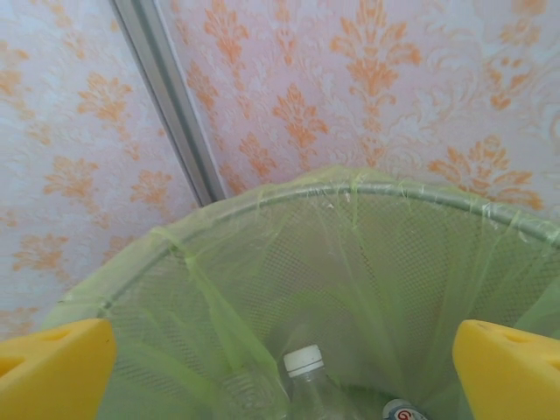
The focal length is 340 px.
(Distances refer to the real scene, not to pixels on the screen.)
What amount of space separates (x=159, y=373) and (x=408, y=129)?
199 mm

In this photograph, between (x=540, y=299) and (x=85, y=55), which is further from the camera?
(x=85, y=55)

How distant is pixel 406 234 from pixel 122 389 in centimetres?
17.3

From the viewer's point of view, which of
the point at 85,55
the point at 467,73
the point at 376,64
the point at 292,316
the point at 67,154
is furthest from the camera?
the point at 67,154

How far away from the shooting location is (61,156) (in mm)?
361

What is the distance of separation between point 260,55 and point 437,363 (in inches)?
10.64

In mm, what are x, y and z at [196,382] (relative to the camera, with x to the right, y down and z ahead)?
(-56, 112, 217)

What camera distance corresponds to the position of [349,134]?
0.24 metres

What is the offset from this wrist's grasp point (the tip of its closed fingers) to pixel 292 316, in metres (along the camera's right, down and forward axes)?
(0.007, 0.047, 0.165)

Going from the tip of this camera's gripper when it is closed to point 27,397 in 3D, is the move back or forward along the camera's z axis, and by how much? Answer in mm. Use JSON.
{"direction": "back", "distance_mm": 29}

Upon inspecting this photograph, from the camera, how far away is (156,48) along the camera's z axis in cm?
34.9

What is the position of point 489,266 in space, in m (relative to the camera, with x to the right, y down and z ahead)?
(0.109, 0.031, 0.180)

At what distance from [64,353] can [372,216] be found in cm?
16.7

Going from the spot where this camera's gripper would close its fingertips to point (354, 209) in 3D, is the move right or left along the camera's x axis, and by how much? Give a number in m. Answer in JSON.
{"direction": "right", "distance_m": 0.042}

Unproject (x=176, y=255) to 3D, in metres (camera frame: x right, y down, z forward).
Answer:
(-0.058, 0.027, 0.186)

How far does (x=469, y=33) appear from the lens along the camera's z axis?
0.485 feet

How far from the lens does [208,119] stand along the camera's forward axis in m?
0.39

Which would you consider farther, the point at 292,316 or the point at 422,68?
the point at 292,316

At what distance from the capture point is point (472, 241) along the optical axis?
180 mm

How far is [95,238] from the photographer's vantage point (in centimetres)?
42.4

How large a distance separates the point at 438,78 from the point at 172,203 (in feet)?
1.29

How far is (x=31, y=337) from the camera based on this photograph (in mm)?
78

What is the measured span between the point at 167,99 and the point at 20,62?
132mm

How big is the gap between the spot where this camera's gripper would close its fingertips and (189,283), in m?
0.12

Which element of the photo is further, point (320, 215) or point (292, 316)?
point (292, 316)

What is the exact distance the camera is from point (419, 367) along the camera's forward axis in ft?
0.90

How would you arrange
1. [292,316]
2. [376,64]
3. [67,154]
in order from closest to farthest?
[376,64], [292,316], [67,154]
